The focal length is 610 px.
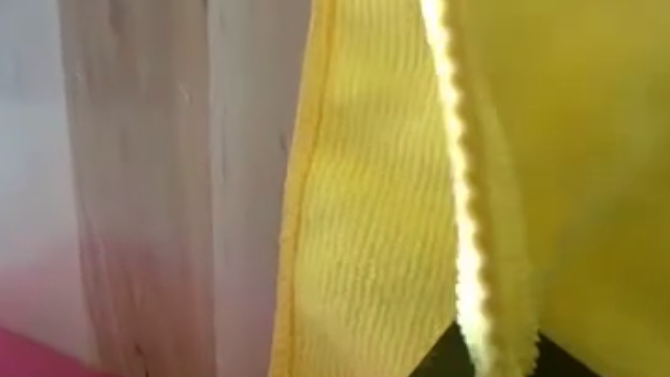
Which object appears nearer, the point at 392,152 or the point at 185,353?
the point at 392,152

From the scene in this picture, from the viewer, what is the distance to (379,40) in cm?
12.2

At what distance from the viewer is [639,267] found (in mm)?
103

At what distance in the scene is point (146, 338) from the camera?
167 mm

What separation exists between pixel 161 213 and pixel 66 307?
47 mm

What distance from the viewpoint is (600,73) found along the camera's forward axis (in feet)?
0.332

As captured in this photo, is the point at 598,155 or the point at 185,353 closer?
the point at 598,155

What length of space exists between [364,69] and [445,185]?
0.093ft

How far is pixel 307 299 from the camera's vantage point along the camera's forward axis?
13.9 centimetres

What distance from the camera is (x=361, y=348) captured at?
13.3cm

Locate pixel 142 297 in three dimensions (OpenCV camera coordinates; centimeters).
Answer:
(-4.9, 2.9, 16.5)

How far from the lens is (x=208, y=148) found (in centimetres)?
14.7

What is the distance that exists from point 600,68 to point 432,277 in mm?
52

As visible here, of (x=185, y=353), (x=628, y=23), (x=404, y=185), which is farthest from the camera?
(x=185, y=353)

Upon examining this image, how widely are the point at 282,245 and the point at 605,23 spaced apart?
8.2cm

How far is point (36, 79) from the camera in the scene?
0.168 meters

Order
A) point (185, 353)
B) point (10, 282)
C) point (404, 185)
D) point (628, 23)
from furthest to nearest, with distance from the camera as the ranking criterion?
point (10, 282) > point (185, 353) > point (404, 185) > point (628, 23)

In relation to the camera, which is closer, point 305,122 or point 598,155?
point 598,155

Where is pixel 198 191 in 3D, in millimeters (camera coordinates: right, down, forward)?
(-31, 1, 150)

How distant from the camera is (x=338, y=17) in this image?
0.126 metres

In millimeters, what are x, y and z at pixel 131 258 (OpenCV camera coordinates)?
(-51, 18, 164)

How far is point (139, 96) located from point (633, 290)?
0.390ft

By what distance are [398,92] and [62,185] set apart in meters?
0.098
